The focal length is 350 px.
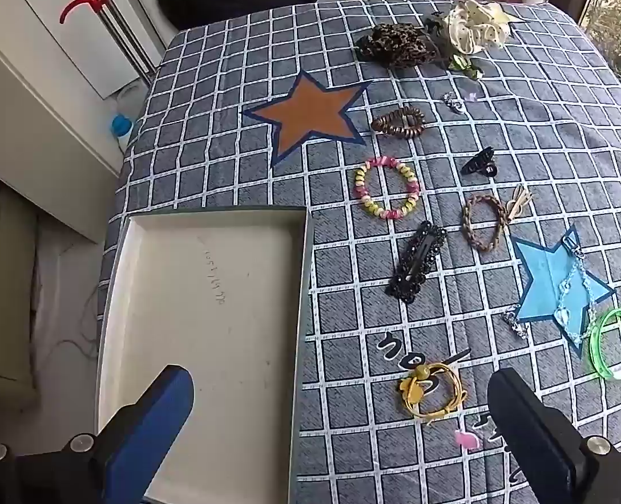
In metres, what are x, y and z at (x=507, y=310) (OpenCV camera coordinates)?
(0.182, 0.053, 0.286)

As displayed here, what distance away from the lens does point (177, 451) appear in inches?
11.33

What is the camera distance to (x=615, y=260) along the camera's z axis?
27.7 centimetres

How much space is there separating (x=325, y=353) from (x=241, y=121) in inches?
11.60

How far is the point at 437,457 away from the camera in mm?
252

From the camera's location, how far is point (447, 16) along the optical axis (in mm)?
347

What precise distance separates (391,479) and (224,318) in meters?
0.214

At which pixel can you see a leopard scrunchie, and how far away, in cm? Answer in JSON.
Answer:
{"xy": [396, 45], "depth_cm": 38.4}

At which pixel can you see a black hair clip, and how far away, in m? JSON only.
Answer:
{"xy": [418, 261], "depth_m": 0.314}

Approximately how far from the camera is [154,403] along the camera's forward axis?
0.272 ft

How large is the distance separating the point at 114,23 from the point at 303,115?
0.624m

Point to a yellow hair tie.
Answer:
(430, 390)

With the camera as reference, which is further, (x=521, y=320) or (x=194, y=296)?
(x=194, y=296)

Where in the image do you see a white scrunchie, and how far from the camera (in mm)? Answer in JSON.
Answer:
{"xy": [478, 27], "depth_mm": 343}

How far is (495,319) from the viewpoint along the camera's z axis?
0.285m

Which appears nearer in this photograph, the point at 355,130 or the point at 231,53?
the point at 355,130

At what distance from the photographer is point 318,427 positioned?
280mm

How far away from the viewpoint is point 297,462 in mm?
268

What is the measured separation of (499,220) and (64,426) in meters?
1.332

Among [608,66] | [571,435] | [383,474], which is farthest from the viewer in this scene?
[608,66]

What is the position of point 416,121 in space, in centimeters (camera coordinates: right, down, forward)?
(11.6, -14.8, 36.2)

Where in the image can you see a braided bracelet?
(486, 220)

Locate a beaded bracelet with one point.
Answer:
(387,189)
